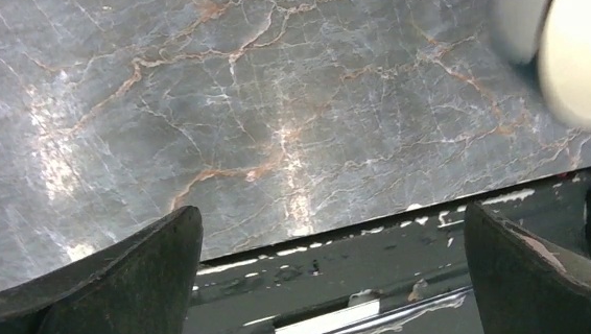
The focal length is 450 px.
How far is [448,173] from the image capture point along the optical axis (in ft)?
0.969

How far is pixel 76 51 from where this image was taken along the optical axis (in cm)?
22.8

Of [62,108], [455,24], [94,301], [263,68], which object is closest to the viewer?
[94,301]

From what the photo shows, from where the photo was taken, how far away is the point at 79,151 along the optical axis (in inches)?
9.26

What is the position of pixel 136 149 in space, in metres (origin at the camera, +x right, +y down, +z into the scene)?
(-0.082, -0.009, 0.242)

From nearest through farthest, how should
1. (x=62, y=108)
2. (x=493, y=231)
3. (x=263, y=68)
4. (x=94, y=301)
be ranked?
(x=94, y=301) → (x=493, y=231) → (x=62, y=108) → (x=263, y=68)

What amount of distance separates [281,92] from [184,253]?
0.142m

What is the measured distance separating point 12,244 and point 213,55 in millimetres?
137

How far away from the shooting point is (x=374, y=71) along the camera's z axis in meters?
0.270

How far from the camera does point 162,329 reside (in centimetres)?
11.8

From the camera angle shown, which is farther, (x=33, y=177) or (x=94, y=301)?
(x=33, y=177)

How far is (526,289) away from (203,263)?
0.197m

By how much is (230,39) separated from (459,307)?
0.766 feet

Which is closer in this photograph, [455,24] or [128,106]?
[128,106]

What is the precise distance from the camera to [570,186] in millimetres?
326

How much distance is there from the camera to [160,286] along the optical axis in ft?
0.384

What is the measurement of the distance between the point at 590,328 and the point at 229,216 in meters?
0.208

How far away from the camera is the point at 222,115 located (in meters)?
0.251

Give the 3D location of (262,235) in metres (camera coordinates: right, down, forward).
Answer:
(-0.018, 0.040, 0.267)

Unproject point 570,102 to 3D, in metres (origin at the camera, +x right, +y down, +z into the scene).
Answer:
(0.116, -0.027, 0.179)

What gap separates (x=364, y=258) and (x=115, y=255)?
20.4cm

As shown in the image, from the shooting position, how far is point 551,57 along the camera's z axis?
0.543ft

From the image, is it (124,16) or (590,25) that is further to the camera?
(124,16)
